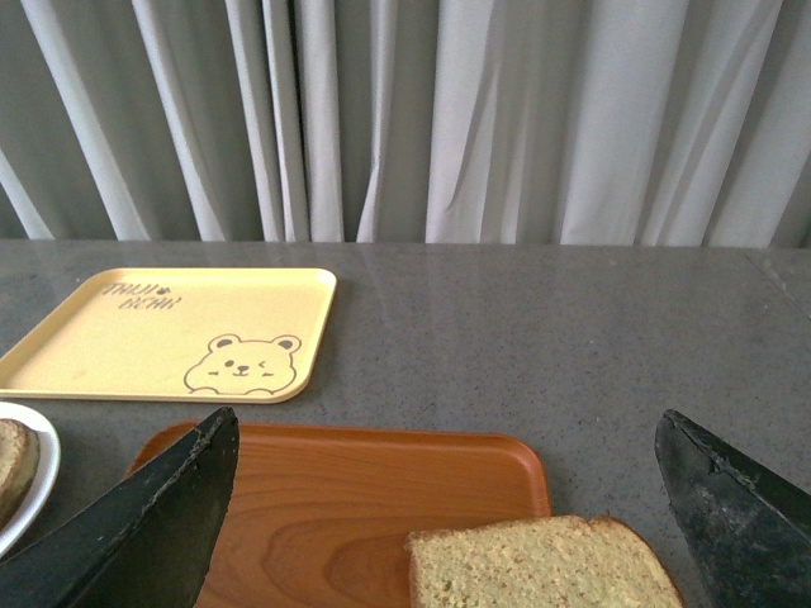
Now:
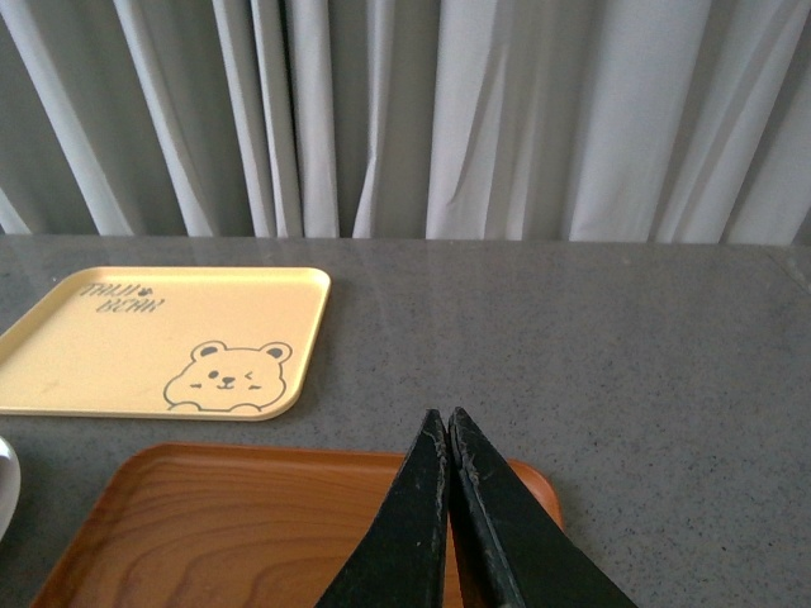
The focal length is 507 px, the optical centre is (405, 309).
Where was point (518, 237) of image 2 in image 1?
[512, 241]
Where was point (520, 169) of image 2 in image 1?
[512, 176]
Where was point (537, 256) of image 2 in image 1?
[530, 258]
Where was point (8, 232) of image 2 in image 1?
[32, 237]
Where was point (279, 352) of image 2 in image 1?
[289, 344]
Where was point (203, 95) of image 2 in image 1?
[218, 109]
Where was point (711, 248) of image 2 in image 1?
[693, 251]
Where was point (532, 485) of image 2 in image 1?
[522, 458]
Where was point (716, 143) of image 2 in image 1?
[694, 152]
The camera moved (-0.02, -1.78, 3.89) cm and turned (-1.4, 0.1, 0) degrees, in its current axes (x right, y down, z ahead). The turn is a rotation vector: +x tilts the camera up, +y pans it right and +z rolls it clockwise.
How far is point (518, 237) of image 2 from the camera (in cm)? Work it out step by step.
Match in image 1: (512, 241)
Lens distortion: small
With the camera's turn undone = (512, 241) rotated by (1.4, -0.1, 0) degrees = (511, 228)
Parallax in y = 228 - 237 = -9 px, too small to triangulate
Depth by eye ≈ 64.1 cm
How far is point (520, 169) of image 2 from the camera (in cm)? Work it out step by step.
Match in image 1: (512, 176)
Lens distortion: small
With the camera's turn undone = (512, 176) rotated by (1.4, -0.1, 0) degrees = (512, 163)
Parallax in x = 512 - 520 = -8 px, too small to triangulate
Depth by eye ≈ 58.4 cm
